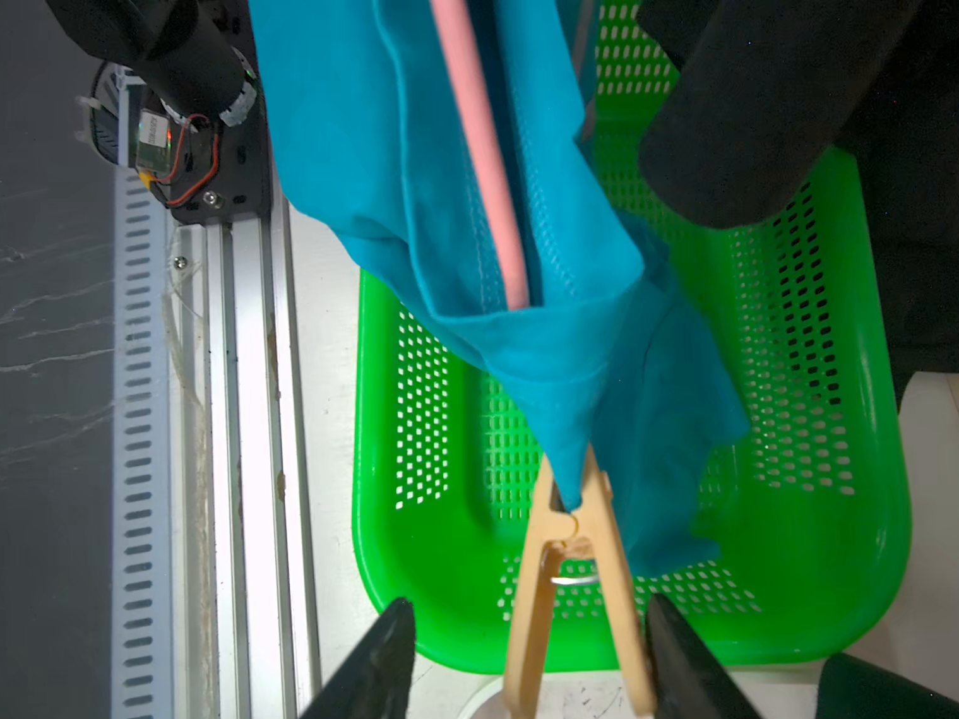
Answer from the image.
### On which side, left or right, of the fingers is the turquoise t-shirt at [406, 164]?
left

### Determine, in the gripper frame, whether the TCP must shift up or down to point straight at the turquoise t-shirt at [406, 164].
up

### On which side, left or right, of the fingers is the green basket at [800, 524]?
right

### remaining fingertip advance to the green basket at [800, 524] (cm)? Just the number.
12.2

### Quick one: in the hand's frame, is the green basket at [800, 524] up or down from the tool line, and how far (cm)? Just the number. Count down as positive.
9.2

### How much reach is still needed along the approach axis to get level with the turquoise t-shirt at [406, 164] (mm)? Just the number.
38

